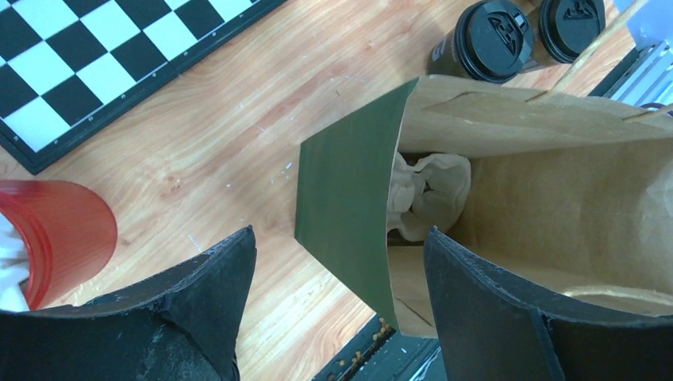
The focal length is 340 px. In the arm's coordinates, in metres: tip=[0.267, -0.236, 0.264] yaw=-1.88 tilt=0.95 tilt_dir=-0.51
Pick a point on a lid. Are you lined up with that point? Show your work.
Lid: at (571, 17)
Spot straight below the gripper: (278, 214)
Gap right in the image ≈ 0.317 m
Gap up in the image ≈ 0.233 m
Image right, in the arm's axes = (cos(yaw), sin(yaw)) = (cos(-1.88), sin(-1.88)) = (-0.304, -0.953)
Image up, in the arm's axes = (-sin(yaw), cos(yaw)) = (0.953, -0.304)
Move = gap right × image right + gap up × image up = 0.317 × (-0.304, -0.953) + 0.233 × (0.953, -0.304) = (0.126, -0.373) m
Target = tip + move = (0.267, -0.236) + (0.126, -0.373) = (0.393, -0.609) m
Distance to move = √(0.126² + (-0.373)²) = 0.394 m
Lined up (within 0.02 m)? 0.394 ≥ 0.02, so no
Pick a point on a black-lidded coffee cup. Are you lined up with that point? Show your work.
Black-lidded coffee cup: at (482, 51)
Spot straight below the gripper: (278, 214)
Gap right in the image ≈ 0.194 m
Gap up in the image ≈ 0.173 m
Image right, in the arm's axes = (cos(yaw), sin(yaw)) = (cos(-1.88), sin(-1.88)) = (-0.304, -0.953)
Image up, in the arm's axes = (-sin(yaw), cos(yaw)) = (0.953, -0.304)
Move = gap right × image right + gap up × image up = 0.194 × (-0.304, -0.953) + 0.173 × (0.953, -0.304) = (0.106, -0.237) m
Target = tip + move = (0.267, -0.236) + (0.106, -0.237) = (0.373, -0.473) m
Distance to move = √(0.106² + (-0.237)²) = 0.260 m
Lined up (within 0.02 m)? 0.260 ≥ 0.02, so no
